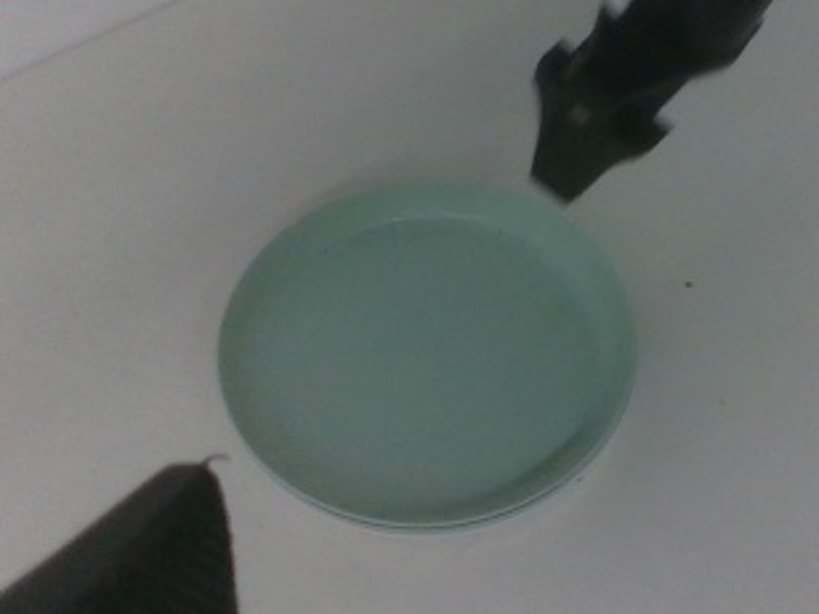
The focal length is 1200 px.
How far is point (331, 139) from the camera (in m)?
0.648
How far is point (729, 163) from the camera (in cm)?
64.8
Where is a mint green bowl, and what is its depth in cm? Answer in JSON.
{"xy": [426, 352], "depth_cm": 55.6}
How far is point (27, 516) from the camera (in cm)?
50.8
